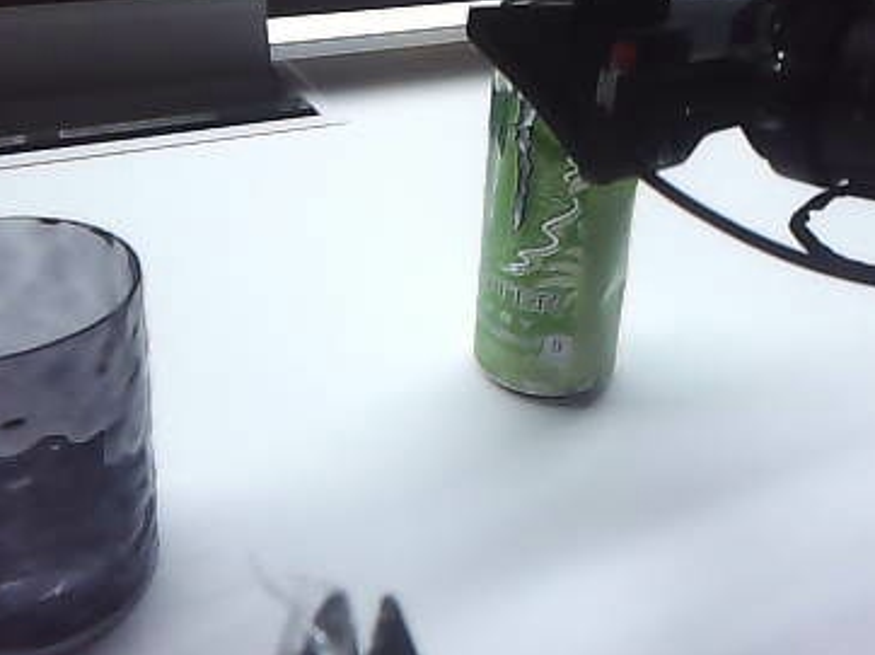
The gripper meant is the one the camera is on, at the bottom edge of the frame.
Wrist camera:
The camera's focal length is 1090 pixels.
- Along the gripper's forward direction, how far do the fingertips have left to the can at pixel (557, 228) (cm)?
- The can at pixel (557, 228): 26.4 cm.
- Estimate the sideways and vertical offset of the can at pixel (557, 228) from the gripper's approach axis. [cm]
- It's 3.9 cm right and 11.3 cm down.
